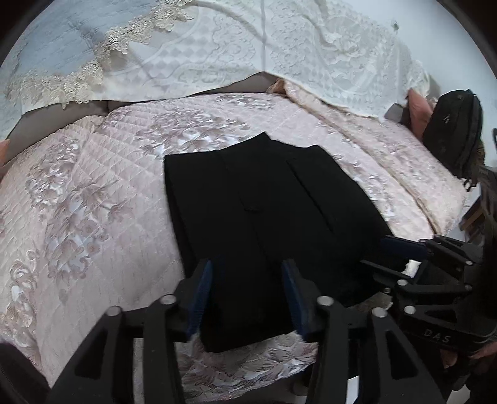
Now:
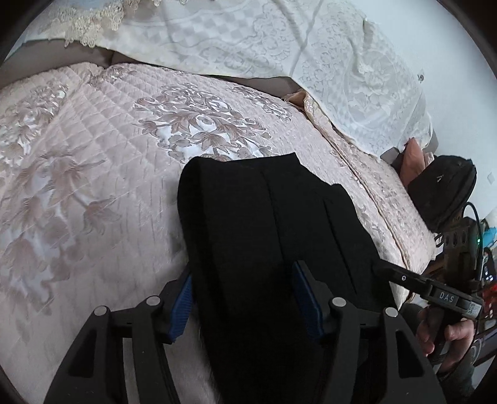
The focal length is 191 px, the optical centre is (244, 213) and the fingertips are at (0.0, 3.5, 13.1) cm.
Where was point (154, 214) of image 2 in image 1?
[154, 202]
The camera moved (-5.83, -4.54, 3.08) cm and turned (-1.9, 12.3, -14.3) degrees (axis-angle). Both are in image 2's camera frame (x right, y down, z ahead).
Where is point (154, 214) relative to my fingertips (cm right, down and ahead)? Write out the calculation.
Same point in image 1: (154, 202)
Lens distortion: too large to triangulate
Estimated depth ≈ 12.7 cm
Right of the camera ≈ -6.5 cm
Down from the camera ≈ 0.1 cm
Offset = (right, down, depth) − fingertips = (-6.5, 0.1, 12.7) − (0.0, 3.5, 13.1) = (-6.5, -3.4, -0.4) cm
If I closed now, would that point be between the fingertips? no
